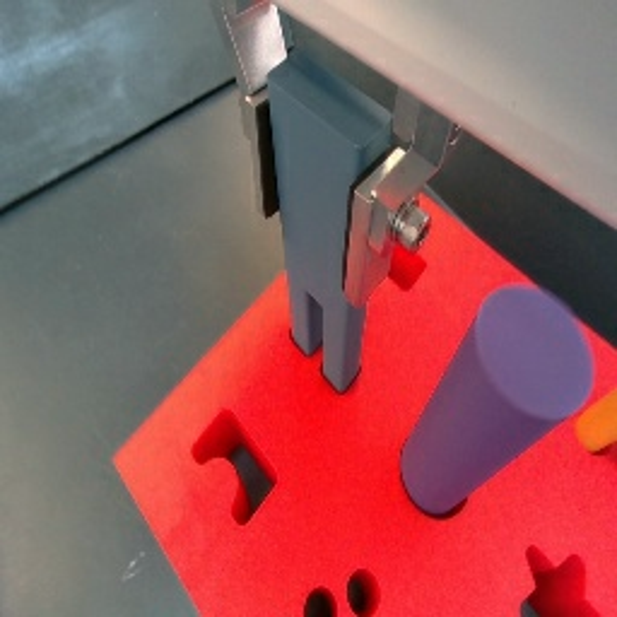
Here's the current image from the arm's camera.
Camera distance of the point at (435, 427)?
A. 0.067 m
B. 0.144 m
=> B
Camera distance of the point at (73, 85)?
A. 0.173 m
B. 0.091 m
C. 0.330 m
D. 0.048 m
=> C
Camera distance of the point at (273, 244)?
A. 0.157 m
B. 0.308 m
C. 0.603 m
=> B
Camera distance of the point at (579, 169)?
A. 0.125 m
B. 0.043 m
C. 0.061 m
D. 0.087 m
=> C
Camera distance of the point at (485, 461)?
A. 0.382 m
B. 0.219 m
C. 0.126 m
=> C
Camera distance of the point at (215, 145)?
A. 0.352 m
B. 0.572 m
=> A
